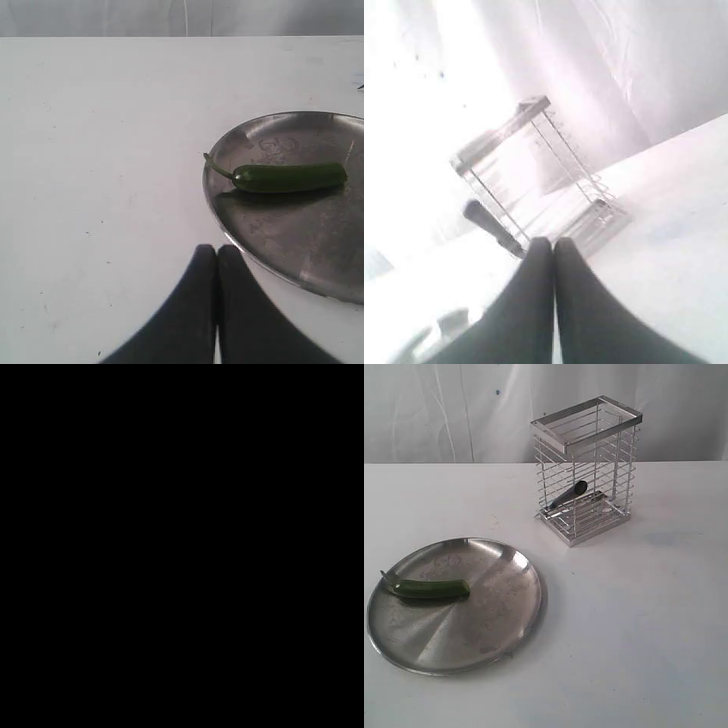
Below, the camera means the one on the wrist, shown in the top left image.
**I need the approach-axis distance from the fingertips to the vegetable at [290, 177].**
About 23.2 cm.

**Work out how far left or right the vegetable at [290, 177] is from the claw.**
Right: 7.2 cm.

